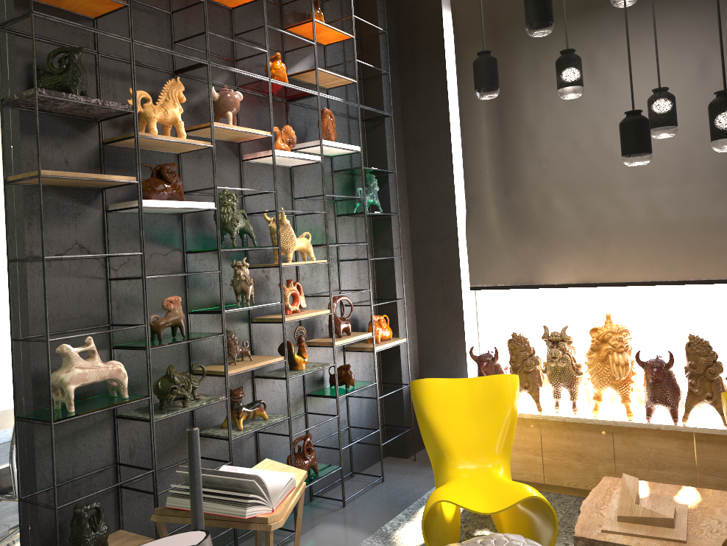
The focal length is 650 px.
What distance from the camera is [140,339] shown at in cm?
337

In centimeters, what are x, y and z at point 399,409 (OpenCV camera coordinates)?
(29, 109, 530)

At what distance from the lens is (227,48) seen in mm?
3954

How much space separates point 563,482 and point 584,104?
260 centimetres

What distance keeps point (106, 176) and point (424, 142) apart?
302cm

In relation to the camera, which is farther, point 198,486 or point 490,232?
point 490,232

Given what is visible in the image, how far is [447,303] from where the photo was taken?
533 centimetres

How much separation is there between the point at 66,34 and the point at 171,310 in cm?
143

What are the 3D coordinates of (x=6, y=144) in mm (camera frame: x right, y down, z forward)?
(-1588, -570, 2862)

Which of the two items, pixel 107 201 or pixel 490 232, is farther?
pixel 490 232

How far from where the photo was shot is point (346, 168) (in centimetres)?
503

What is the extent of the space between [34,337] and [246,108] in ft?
6.32

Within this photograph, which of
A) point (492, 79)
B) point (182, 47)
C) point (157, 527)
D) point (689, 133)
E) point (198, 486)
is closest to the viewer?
point (198, 486)

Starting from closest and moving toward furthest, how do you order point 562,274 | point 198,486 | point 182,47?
point 198,486 < point 182,47 < point 562,274

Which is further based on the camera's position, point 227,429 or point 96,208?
point 227,429

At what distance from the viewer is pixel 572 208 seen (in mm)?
4735

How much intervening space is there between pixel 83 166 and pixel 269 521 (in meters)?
1.85

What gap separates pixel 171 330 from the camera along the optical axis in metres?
3.54

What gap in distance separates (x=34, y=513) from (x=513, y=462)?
2.91 metres

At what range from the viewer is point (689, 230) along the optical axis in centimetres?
434

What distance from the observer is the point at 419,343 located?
550cm

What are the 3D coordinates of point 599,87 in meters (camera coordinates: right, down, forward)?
(1.69, -1.33, 4.58)

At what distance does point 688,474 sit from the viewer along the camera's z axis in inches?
154
